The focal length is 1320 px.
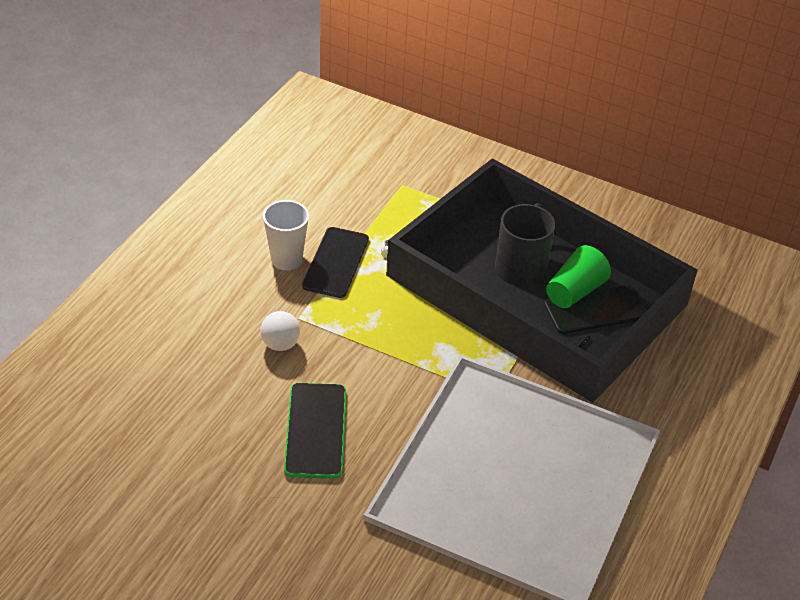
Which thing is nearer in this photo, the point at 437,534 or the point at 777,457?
the point at 437,534

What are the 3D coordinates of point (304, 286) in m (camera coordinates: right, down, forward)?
(-0.143, -0.020, 1.978)

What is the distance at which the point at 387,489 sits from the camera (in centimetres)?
172.8

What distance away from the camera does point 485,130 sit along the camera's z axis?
238.2cm

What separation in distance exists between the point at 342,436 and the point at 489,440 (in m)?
0.200

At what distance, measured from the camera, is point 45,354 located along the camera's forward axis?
1.871 m

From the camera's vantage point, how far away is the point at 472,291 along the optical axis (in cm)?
189.4

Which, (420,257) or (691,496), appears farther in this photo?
(420,257)

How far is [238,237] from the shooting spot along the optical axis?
206.0 cm

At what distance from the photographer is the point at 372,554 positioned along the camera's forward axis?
1662 millimetres

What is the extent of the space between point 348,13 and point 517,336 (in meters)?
0.787

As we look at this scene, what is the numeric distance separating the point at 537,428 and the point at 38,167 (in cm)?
174.8

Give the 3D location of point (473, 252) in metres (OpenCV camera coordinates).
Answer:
(0.115, -0.074, 2.054)

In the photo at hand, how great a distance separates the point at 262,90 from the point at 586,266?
5.343 ft

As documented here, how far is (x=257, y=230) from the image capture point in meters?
2.073

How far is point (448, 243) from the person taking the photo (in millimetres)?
2066

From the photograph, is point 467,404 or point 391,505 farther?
point 467,404
